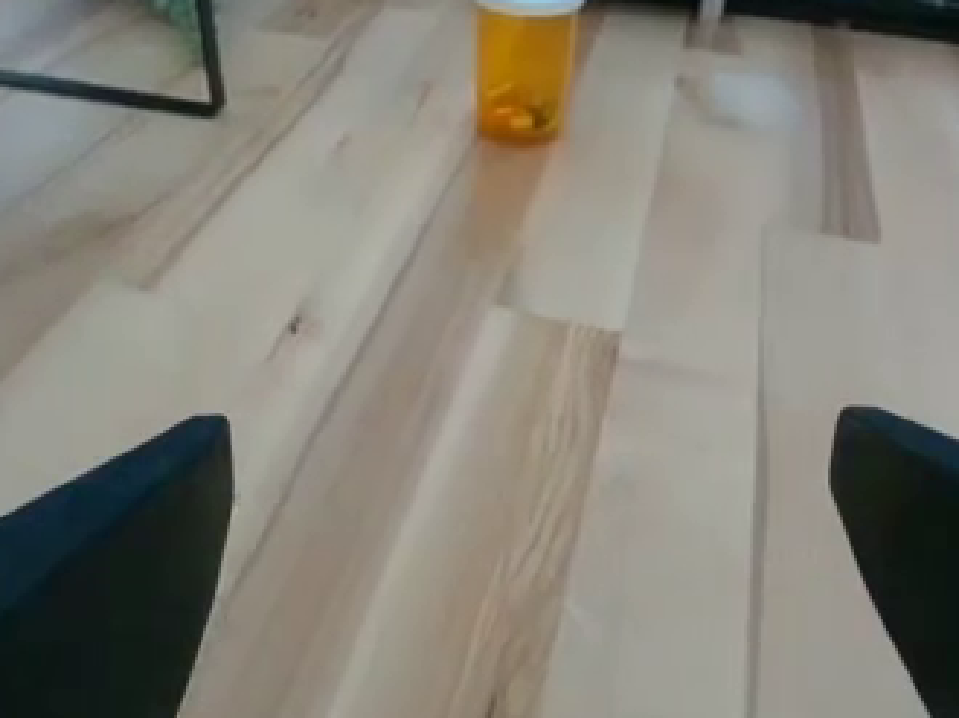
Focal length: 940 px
The camera is separated from the wide orange bottle at (521, 45) by 37.7 cm.
